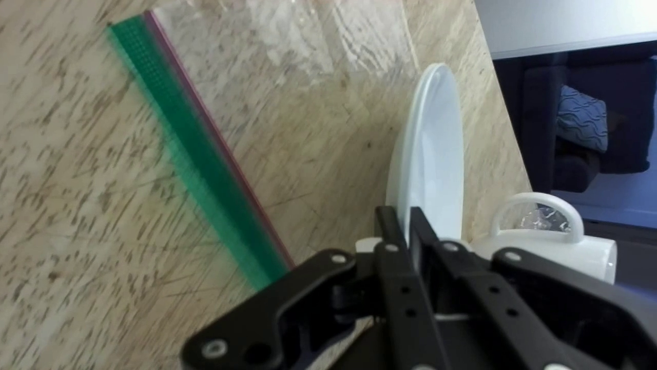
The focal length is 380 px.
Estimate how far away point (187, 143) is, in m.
0.149
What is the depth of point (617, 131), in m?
2.361
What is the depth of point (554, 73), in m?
2.197
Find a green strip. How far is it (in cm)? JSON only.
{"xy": [200, 144], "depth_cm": 15.3}
